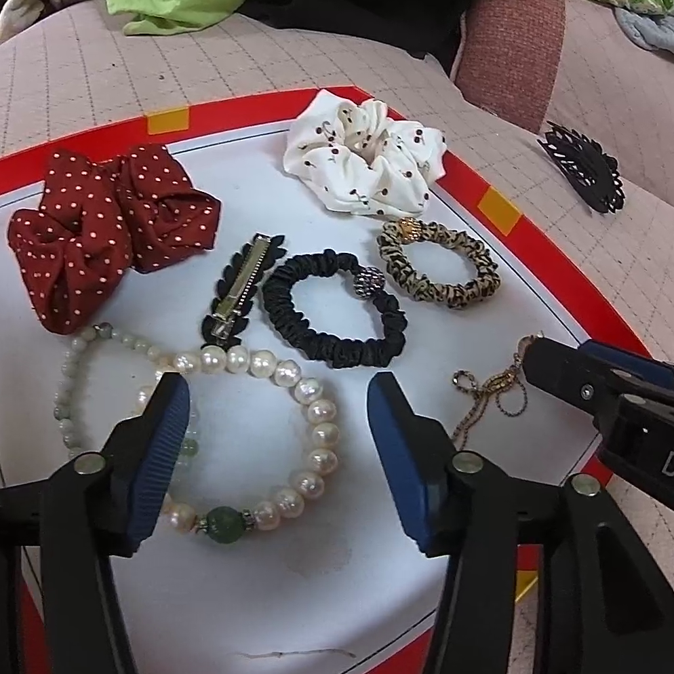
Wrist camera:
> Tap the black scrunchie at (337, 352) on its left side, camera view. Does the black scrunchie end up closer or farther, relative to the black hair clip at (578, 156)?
closer
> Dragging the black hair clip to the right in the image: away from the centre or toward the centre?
away from the centre
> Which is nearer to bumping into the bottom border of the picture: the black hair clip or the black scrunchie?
the black scrunchie
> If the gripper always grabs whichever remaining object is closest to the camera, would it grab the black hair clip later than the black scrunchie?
yes
